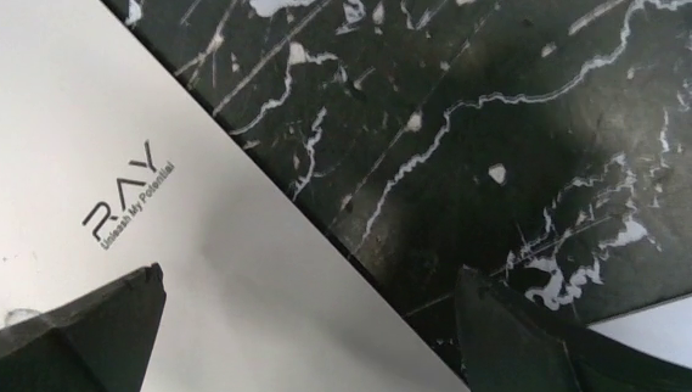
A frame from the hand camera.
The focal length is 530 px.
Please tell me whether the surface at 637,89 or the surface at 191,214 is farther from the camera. The surface at 191,214.
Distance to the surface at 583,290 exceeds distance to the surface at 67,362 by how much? 5.1 centimeters.
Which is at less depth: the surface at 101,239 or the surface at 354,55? The surface at 354,55.
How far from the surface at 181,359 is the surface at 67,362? 9.7 centimeters.
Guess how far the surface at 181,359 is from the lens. 18.5 centimeters.
